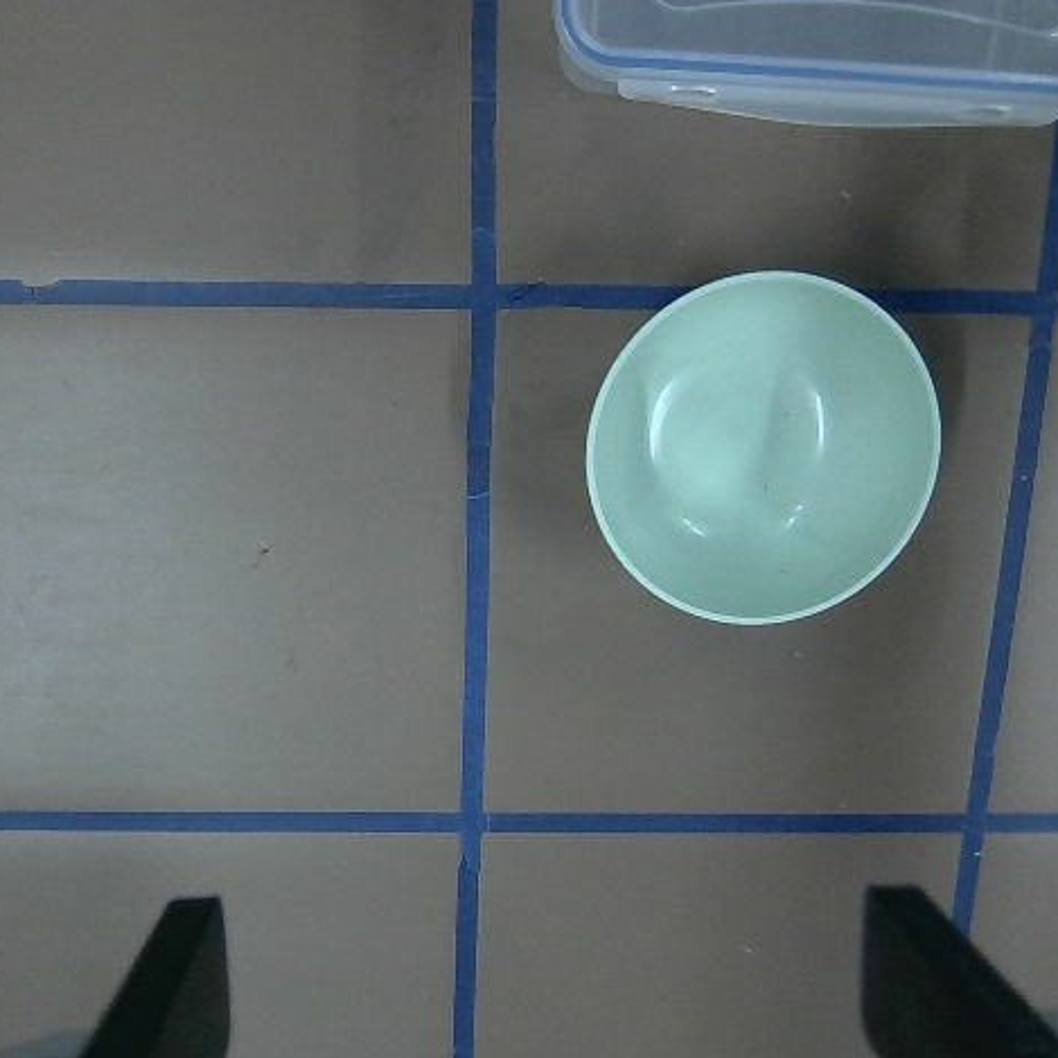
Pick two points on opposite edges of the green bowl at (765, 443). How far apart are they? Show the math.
True size: about 13.6 cm
Opposite edges: (634, 578), (892, 319)
Size in pixels = sqrt((892 - 634)^2 + (578 - 319)^2) = 366 px
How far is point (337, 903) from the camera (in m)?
0.494
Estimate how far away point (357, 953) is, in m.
0.500
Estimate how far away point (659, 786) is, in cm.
48.5
